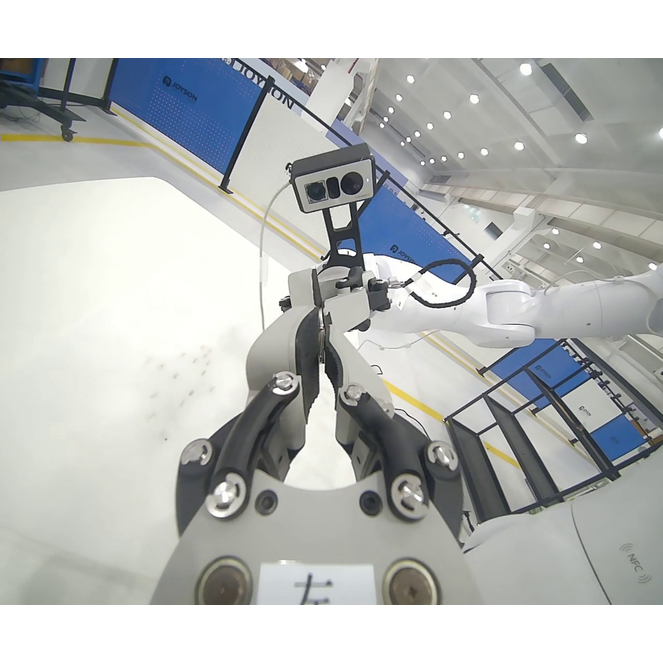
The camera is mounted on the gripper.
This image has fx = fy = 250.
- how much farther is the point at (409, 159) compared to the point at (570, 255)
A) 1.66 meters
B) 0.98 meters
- A
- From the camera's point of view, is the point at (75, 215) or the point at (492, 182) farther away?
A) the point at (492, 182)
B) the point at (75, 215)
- A
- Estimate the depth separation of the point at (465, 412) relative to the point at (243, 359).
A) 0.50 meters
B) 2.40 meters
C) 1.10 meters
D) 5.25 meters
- B
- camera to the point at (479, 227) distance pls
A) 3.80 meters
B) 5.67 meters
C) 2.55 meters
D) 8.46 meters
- B
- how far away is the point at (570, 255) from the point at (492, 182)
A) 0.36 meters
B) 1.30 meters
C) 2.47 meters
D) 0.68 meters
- C
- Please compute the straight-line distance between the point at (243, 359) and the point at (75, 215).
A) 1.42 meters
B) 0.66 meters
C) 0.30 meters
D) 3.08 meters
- C
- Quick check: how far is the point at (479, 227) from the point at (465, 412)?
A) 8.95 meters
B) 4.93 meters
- B
